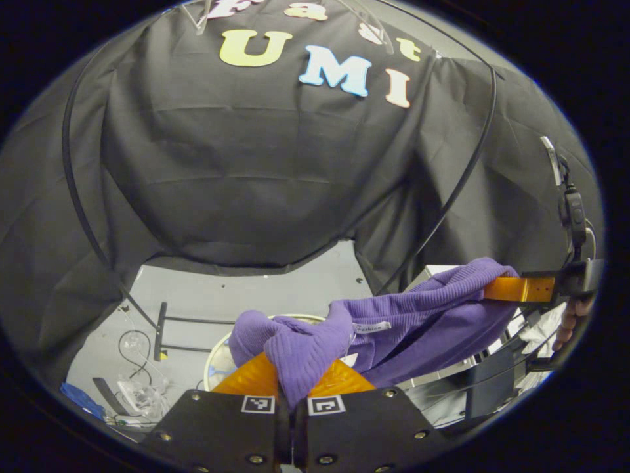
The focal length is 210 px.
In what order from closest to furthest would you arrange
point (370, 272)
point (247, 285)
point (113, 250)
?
1. point (113, 250)
2. point (247, 285)
3. point (370, 272)

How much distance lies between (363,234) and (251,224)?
859 millimetres

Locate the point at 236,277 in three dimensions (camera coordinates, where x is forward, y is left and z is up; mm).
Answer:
(1159, 462, -279)

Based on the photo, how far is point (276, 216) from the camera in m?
1.10

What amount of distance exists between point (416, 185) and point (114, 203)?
5.464 feet

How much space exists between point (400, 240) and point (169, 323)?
144.4cm

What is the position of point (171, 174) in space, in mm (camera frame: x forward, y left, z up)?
(738, 631, 324)

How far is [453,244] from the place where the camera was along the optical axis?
96.1cm

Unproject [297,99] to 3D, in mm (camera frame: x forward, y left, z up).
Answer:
(753, 53, 702)

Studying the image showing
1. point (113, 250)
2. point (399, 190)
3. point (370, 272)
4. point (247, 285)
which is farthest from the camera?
point (370, 272)

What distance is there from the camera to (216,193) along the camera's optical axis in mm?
889

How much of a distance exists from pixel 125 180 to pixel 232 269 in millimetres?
856

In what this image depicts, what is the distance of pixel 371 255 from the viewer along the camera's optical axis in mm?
1516

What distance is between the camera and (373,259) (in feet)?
4.91

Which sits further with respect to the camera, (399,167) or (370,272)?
(370,272)

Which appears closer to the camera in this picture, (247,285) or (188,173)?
(188,173)

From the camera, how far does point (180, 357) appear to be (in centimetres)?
64.6

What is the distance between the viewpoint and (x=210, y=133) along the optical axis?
705 mm

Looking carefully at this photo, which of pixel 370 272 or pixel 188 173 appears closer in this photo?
pixel 188 173

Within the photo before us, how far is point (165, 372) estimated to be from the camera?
54.7 centimetres

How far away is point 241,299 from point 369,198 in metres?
1.02

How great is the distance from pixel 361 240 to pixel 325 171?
753 mm

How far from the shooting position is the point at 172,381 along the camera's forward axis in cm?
52.8
